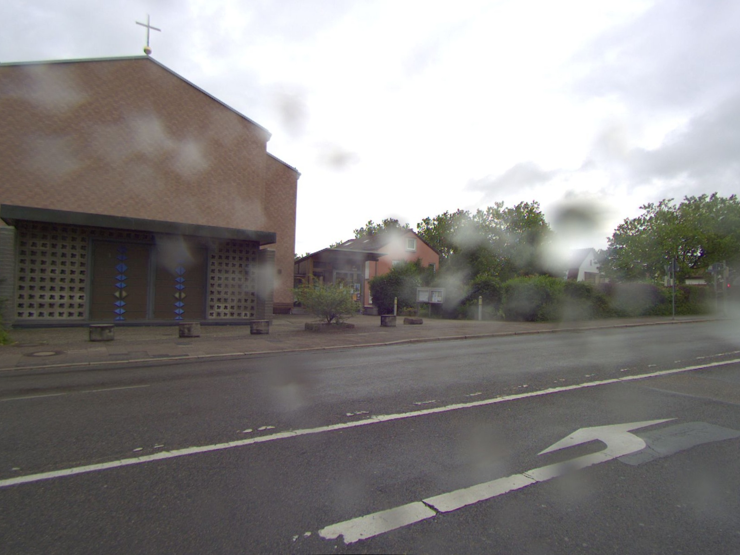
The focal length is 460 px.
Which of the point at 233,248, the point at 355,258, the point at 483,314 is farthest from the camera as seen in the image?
the point at 355,258

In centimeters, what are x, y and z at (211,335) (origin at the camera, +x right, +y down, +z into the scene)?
(-460, 162, 1309)

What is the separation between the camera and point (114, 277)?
58.1 feet

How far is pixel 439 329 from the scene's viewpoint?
1571cm

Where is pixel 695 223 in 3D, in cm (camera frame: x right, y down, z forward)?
(3474, -558, 4929)

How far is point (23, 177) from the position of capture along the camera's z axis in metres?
19.0

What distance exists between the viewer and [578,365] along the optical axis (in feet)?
27.6

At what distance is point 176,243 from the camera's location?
62.6 feet

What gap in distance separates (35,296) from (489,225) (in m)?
58.4

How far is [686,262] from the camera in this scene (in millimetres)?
52024

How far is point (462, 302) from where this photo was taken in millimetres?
26060

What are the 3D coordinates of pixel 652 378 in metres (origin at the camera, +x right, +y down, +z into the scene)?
(4.45, 1.52, 7.24)

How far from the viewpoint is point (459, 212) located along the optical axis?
78966 millimetres

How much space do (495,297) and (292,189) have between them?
45.4 feet

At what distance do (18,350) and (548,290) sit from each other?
2031cm

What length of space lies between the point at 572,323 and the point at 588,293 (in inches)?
224

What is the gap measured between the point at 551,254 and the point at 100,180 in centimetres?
4037

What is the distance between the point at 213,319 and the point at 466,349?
1176cm

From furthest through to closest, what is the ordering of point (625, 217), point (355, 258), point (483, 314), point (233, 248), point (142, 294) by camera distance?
point (625, 217) > point (355, 258) > point (483, 314) > point (233, 248) > point (142, 294)

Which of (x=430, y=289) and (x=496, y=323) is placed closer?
(x=496, y=323)

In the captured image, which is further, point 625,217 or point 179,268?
point 625,217

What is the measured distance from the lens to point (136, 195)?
840 inches

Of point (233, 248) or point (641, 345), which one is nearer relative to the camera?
point (641, 345)
